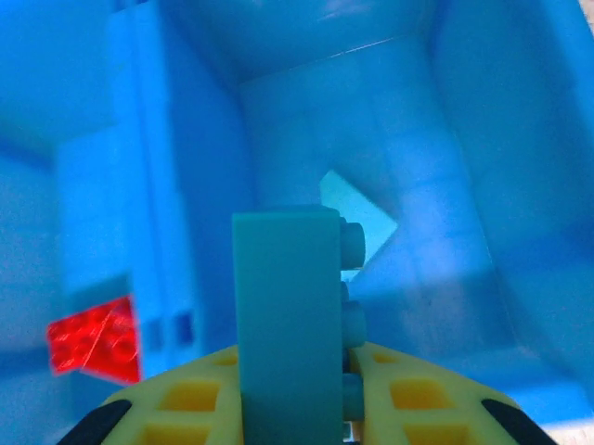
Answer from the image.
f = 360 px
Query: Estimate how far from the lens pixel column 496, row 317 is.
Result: 19.6 cm
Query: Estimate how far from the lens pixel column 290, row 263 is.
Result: 6.4 cm
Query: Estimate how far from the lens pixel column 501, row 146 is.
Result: 16.2 cm
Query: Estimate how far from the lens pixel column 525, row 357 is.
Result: 18.0 cm
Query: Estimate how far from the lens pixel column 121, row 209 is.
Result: 25.5 cm
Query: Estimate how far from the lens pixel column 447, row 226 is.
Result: 20.9 cm
